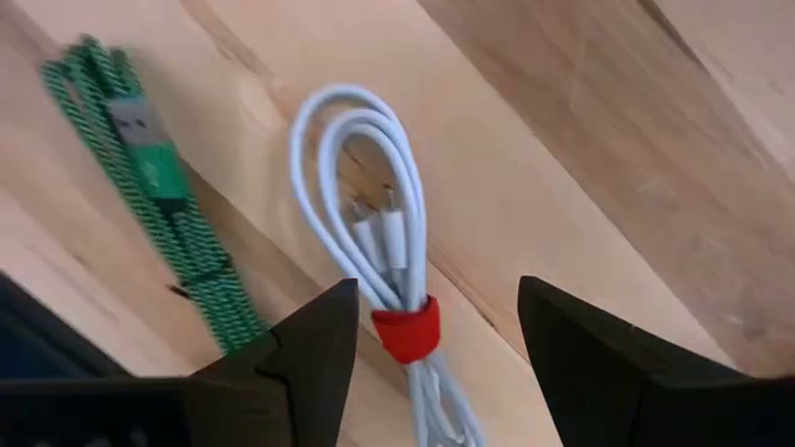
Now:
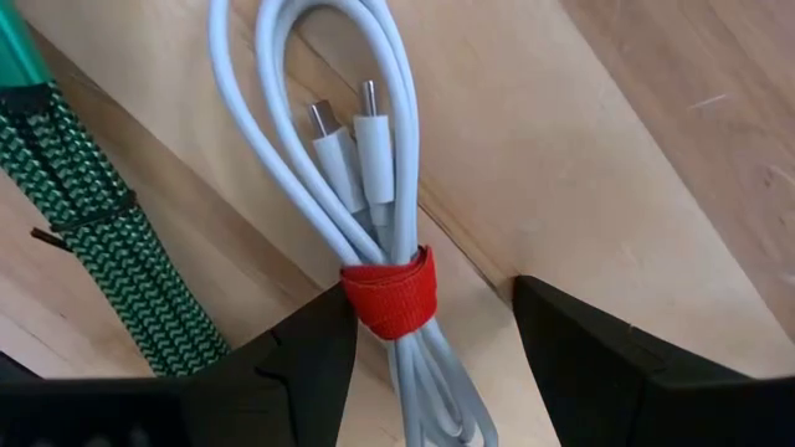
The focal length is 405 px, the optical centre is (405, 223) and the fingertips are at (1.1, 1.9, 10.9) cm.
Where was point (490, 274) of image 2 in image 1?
[491, 317]
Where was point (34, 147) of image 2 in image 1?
[176, 231]
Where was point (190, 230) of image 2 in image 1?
[270, 284]
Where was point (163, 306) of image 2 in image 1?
[249, 337]
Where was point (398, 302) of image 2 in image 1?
[411, 337]
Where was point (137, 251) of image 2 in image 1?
[233, 298]
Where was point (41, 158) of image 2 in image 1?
[179, 238]
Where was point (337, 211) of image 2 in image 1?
[368, 272]
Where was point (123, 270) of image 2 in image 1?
[224, 311]
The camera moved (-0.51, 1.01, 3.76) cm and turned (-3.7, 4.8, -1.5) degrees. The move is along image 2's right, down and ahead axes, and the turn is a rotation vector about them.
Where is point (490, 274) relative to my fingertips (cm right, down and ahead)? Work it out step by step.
Match in image 1: (491, 317)
Lens distortion: small
With the camera's turn undone = (491, 317) rotated by (3.7, -4.8, 1.5) degrees = (453, 290)
Parallax in x = 453 − 490 = -37 px
Pixels from centre = 453 − 405 = 48 px
Depth = (focal length × move right − pixels from centre × move ahead) ÷ parallax = (405 × (-0.51) − 48 × 3.76) ÷ (-37) = (-206.55 − 180.48) ÷ (-37) = -387.03 ÷ (-37) = 10.5 cm
Right of the camera = (x − centre x) × depth ÷ focal length = (490 − 405) × 10.5 ÷ 405 = 2.2 cm
Down from the camera = (y − centre y) × depth ÷ focal length = (274 − 223) × 10.5 ÷ 405 = 1.3 cm
Offset = (right, down, depth) − fingertips = (2.2, 1.3, 10.5) − (1.1, 1.9, 10.9) = (1.1, -0.6, -0.4) cm
Is that point where the fingertips would close? yes
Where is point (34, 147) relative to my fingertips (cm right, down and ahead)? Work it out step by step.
Match in image 1: (176, 231)
Lens distortion: small
With the camera's turn undone = (176, 231) rotated by (3.7, -4.8, 1.5) degrees = (129, 198)
Parallax in x = 129 − 34 = 95 px
Pixels from centre = 129 − 405 = -276 px
Depth = (focal length × move right − pixels from centre × move ahead) ÷ parallax = (405 × (-0.51) − (-276) × 3.76) ÷ 95 = (-206.55 − (-1037.76)) ÷ 95 = 831.21 ÷ 95 = 8.7 cm
Right of the camera ≈ -8.1 cm
Down from the camera ≈ -1.7 cm
Offset = (right, down, depth) − fingertips = (-8.1, -1.7, 8.7) − (1.1, 1.9, 10.9) = (-9.2, -3.6, -2.2) cm
Is that point where the fingertips would close? no
